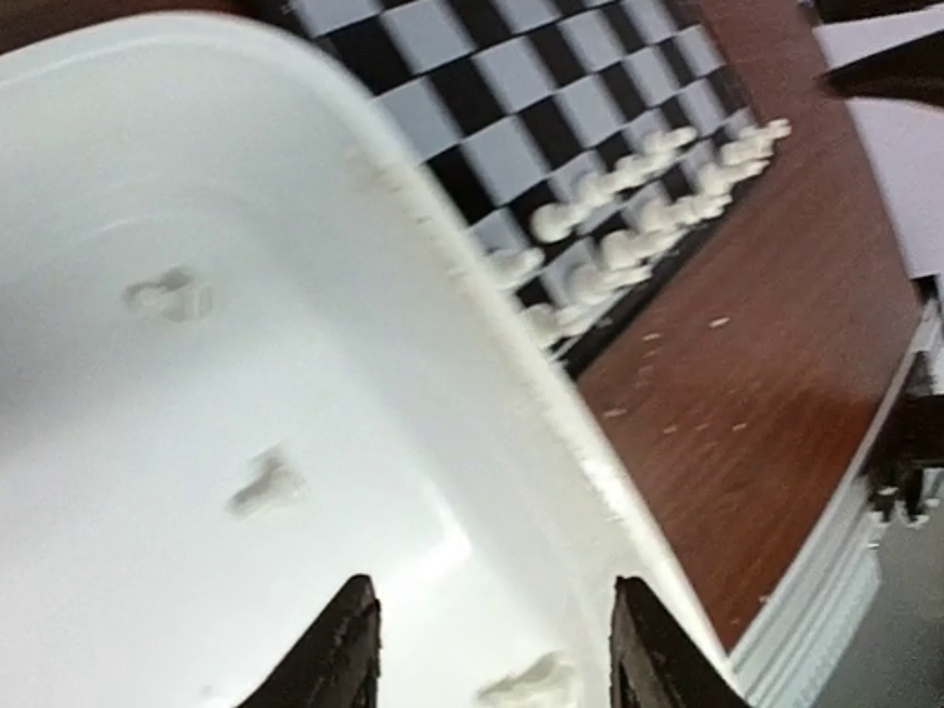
Operator: Where's the white tray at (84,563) relative to the claw, left or right?
Robot: left
Operator: Gripper-frame vertical error to the white tray in mm?
Robot: 57 millimetres down
Operator: Distance from the jaw tips to the white tray along the approach axis in mm?
Robot: ~39 millimetres
